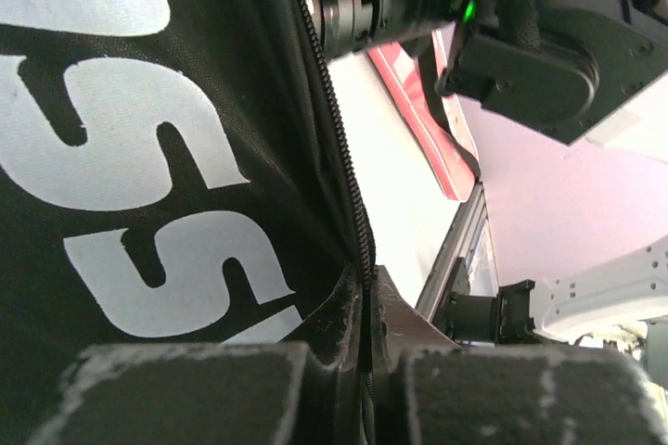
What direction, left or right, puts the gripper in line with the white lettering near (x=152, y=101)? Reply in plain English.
Left for the white lettering near (x=152, y=101).
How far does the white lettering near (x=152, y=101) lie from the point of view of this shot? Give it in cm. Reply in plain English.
Approximately 12.9 cm.
